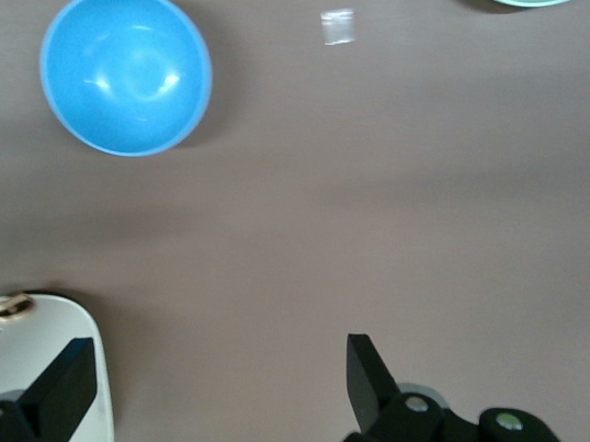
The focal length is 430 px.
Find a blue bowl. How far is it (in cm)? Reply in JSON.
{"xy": [126, 70], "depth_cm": 38.4}
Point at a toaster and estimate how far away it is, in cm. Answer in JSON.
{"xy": [7, 365], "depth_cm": 34.0}
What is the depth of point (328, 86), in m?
0.407
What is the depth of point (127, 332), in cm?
47.0
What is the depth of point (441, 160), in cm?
43.2
